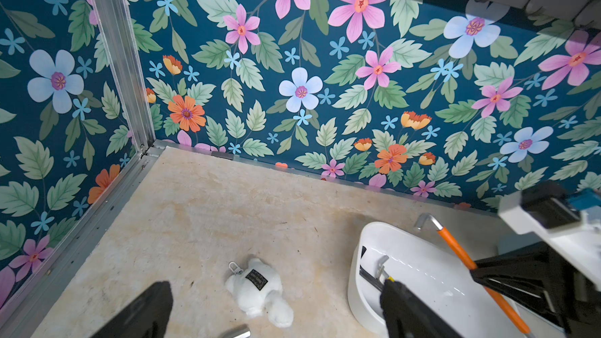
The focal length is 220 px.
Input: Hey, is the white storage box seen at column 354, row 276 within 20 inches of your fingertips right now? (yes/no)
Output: yes
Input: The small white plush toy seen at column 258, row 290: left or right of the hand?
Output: left
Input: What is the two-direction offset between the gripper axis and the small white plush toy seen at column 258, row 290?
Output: left: 3 centimetres / down: 20 centimetres
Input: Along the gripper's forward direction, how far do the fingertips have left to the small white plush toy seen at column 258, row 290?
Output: about 14 centimetres
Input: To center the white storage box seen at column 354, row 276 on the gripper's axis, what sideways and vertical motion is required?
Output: right: 11 centimetres / down: 20 centimetres
